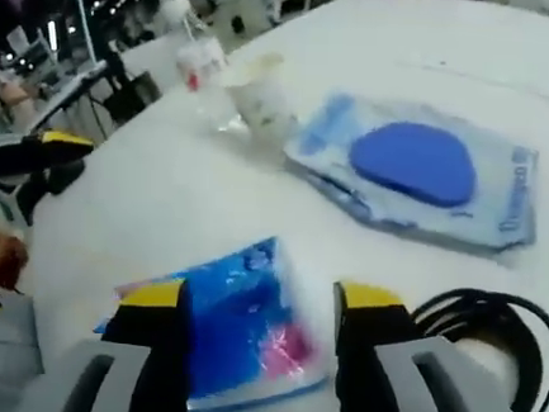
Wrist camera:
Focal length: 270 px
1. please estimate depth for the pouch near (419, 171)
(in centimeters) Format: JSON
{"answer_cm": 17.8}
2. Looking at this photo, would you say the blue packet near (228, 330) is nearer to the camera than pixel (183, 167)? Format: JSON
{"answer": true}
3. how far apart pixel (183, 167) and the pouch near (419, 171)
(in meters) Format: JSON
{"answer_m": 0.247}
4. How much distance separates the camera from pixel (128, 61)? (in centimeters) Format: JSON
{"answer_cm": 158.4}
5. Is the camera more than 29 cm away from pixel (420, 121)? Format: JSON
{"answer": false}
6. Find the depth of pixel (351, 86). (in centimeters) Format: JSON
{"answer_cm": 30.6}
